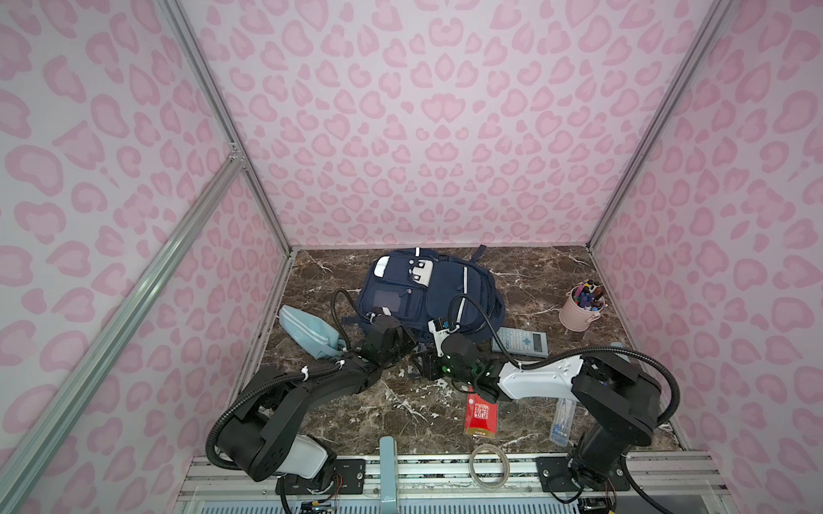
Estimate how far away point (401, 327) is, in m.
0.806
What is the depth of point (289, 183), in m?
1.058
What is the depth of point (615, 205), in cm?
109.1
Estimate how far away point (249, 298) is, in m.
1.049
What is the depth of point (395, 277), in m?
1.022
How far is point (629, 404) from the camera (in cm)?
45.9
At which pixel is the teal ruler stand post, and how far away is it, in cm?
(388, 446), 74.0 cm
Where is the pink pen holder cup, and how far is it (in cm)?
(582, 305), 91.5 cm
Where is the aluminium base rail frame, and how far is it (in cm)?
(496, 478), 75.9 cm
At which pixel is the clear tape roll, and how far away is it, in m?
(508, 466), 0.744 m
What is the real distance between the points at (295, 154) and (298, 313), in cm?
48.5
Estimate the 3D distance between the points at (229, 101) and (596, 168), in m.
1.095
